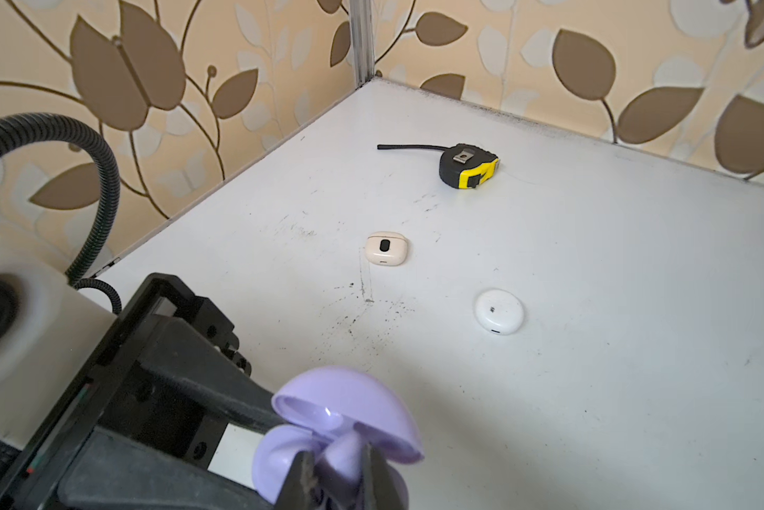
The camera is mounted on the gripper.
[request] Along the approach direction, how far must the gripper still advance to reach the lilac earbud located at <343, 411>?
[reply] 0.010 meters
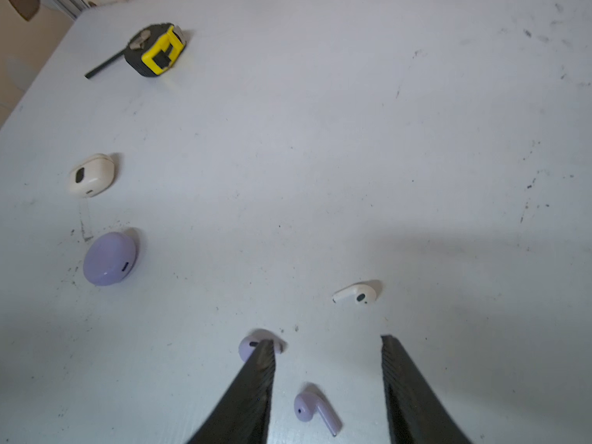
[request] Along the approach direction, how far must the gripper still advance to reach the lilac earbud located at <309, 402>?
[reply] 0.037 meters
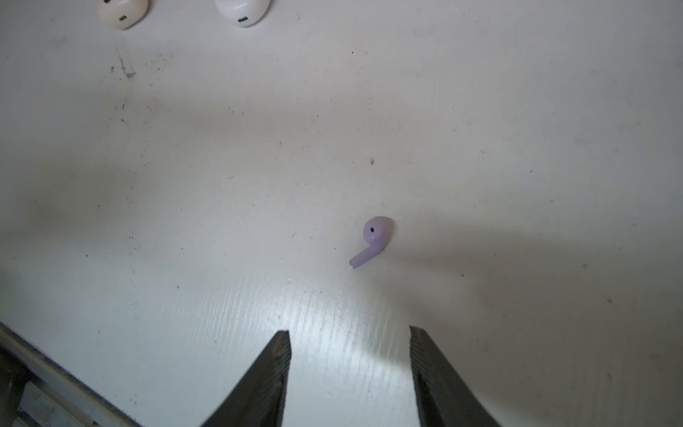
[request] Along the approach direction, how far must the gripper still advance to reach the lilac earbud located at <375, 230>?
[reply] 0.065 meters
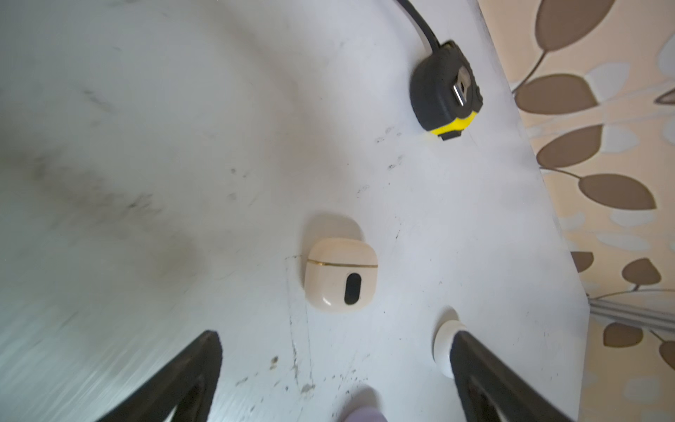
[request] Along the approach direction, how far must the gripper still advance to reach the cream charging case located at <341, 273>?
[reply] 0.052 meters
